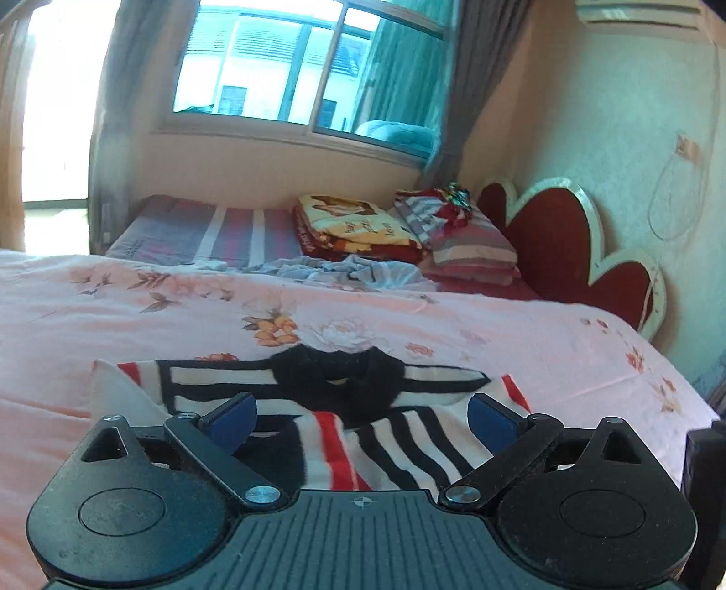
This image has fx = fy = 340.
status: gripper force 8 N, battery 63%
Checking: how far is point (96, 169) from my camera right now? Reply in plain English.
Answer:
Relative to the camera, point (96, 169) sits at a depth of 1.29 m.
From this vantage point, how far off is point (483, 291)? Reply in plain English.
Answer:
The range from the camera to point (483, 291) is 1.44 m.
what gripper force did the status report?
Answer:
The gripper force was 8 N.
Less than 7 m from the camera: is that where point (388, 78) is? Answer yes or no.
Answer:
Yes.
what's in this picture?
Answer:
A bedroom seen over a dark gripper, with a black, white and red striped garment on a pink floral bedspread, and folded bedding and a window behind it.
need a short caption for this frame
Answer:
A striped garment lies on a bed in front of a robot gripper.
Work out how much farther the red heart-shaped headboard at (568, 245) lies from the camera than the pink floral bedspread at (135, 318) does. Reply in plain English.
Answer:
From the camera, the red heart-shaped headboard at (568, 245) is more distant than the pink floral bedspread at (135, 318) by 1.07 m.
